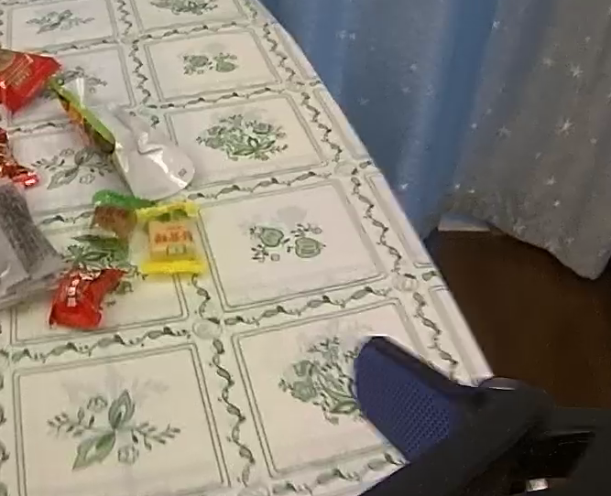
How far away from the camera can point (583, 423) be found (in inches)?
3.43

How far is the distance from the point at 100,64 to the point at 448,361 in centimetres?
31.5

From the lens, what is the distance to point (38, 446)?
0.879 feet

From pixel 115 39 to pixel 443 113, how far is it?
29.21 inches

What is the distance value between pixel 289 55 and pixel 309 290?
216 millimetres

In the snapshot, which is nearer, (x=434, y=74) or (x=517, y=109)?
(x=434, y=74)

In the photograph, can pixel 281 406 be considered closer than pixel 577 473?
No

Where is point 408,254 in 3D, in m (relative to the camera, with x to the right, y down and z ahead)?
(0.055, 0.004, 0.362)

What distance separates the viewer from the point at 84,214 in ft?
1.191

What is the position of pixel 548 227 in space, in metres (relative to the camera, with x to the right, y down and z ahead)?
(0.514, -0.033, 1.380)

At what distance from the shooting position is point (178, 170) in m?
0.380

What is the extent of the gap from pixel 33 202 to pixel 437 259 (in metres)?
1.122

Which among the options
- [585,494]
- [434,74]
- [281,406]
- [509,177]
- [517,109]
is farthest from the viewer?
[509,177]

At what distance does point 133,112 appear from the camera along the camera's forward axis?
0.427m

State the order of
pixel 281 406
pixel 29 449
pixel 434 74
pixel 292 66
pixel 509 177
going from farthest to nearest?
pixel 509 177
pixel 434 74
pixel 292 66
pixel 281 406
pixel 29 449

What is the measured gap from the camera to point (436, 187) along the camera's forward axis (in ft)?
4.220

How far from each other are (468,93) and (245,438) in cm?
99.8

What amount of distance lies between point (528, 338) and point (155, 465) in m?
1.152

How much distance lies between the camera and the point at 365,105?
1100 mm

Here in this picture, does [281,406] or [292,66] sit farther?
[292,66]

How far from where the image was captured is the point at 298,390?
11.91 inches

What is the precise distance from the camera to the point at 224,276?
13.51 inches

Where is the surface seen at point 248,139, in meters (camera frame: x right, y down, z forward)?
(-0.034, -0.066, 0.417)
